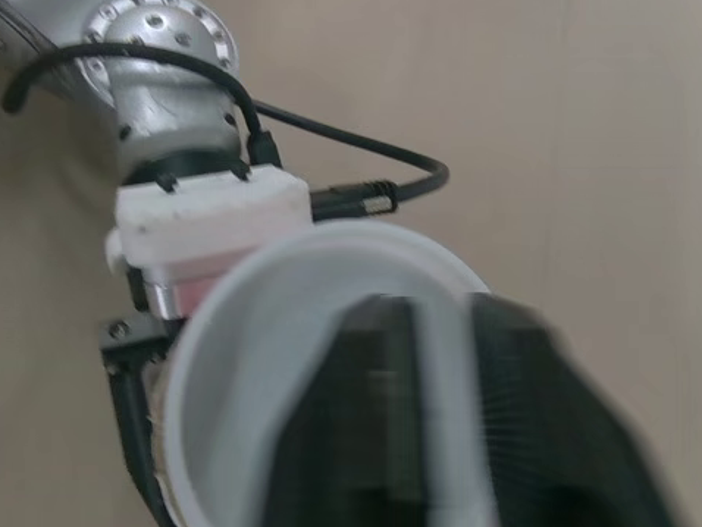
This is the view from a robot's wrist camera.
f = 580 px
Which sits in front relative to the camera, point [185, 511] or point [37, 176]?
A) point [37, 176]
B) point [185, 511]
B
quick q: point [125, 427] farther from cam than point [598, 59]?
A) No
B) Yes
A
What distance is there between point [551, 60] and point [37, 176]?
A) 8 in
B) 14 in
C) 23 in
B
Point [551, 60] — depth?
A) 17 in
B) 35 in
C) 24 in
A
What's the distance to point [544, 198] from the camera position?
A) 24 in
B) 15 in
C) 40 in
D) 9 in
B
